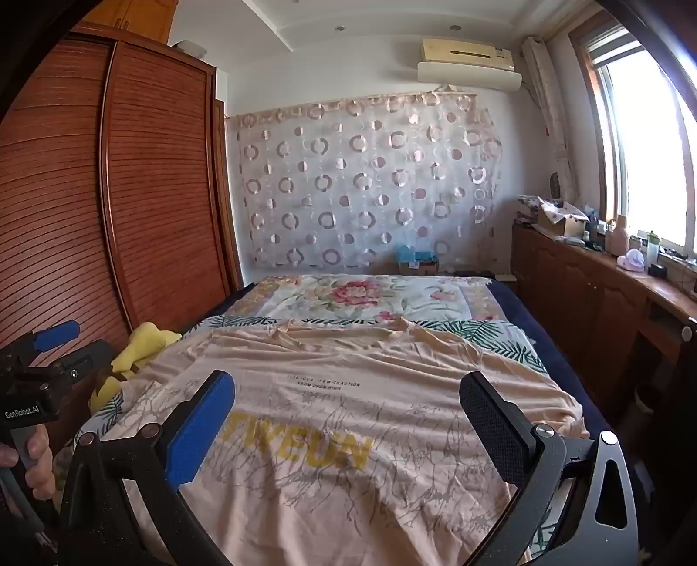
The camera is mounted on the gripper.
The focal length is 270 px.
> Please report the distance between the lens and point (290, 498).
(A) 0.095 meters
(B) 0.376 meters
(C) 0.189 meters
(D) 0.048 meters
C
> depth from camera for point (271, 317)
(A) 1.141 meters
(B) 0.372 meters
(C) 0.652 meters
A
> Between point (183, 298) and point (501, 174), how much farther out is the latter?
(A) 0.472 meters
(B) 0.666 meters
B
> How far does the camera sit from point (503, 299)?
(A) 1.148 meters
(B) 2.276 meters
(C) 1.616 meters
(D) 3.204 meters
A
